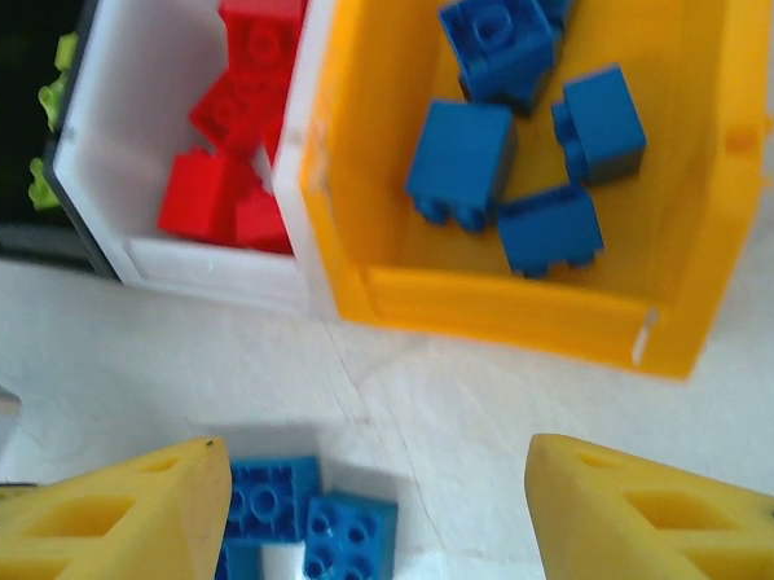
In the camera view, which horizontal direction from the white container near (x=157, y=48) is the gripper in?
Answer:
right
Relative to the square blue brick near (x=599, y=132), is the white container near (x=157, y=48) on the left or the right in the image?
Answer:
left
